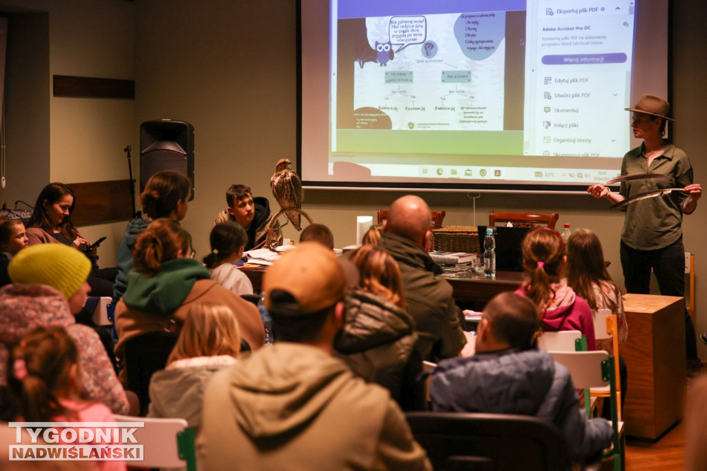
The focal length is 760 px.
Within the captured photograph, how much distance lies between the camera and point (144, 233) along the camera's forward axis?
2.83m

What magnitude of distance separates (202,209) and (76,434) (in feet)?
17.9

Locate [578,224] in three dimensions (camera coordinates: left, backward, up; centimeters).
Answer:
(-173, -583, 9)

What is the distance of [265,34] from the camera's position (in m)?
6.72

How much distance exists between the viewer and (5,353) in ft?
7.16

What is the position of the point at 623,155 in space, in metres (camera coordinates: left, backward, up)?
(-1.98, -5.55, 0.59)

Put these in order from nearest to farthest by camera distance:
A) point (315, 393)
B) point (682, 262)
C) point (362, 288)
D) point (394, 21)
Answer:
1. point (315, 393)
2. point (362, 288)
3. point (682, 262)
4. point (394, 21)

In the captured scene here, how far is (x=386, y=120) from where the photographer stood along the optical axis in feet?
20.7

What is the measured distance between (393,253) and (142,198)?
1.37 metres

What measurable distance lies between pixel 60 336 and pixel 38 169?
202 inches

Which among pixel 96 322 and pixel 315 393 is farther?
pixel 96 322

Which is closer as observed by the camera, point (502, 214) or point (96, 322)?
point (96, 322)

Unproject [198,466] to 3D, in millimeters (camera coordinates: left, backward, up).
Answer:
(356, -1742, -530)

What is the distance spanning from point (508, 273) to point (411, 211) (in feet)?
5.66

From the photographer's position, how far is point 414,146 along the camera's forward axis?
6230 mm

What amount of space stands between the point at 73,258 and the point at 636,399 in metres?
2.85

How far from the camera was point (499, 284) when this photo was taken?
4164 mm

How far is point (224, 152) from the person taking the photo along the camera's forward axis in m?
7.01

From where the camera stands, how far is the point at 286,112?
6.73 m

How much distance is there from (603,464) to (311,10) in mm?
4376

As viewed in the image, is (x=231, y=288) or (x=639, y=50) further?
(x=639, y=50)

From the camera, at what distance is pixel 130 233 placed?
340 cm

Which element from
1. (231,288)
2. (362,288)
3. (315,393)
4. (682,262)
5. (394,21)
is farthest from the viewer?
(394,21)
